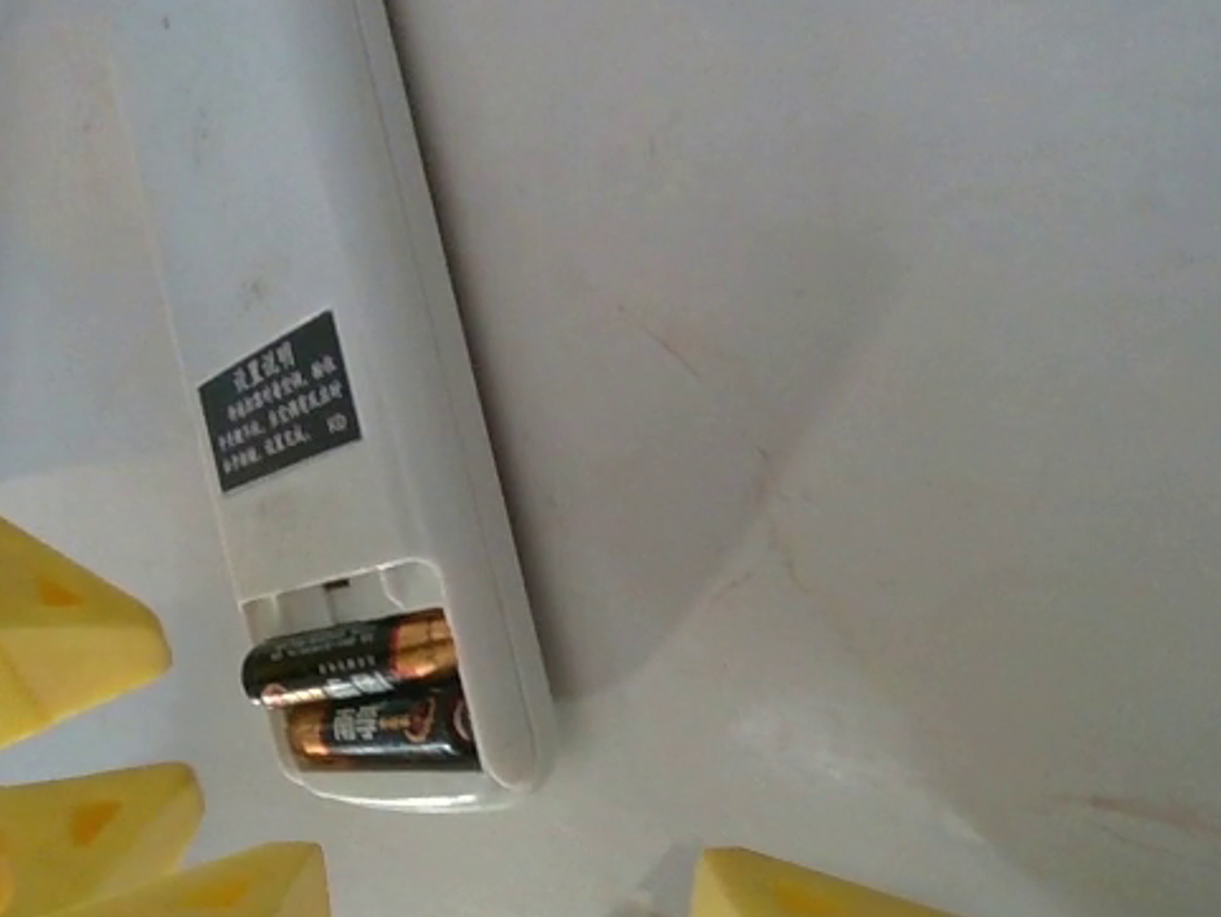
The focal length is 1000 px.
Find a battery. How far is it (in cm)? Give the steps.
Pixel: (345, 662)
Endpoints: (342, 624), (353, 696)
Size in the image = sqrt((353 - 342)**2 + (696 - 624)**2) = 73 px
Actual size ~ 1.0 cm
Depth = focal length * actual size / size in the image = 1000 * 1.0 / 73 = 13.7 cm
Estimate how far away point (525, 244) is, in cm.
12.7
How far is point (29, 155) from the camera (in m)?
0.227
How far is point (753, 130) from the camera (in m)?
0.103
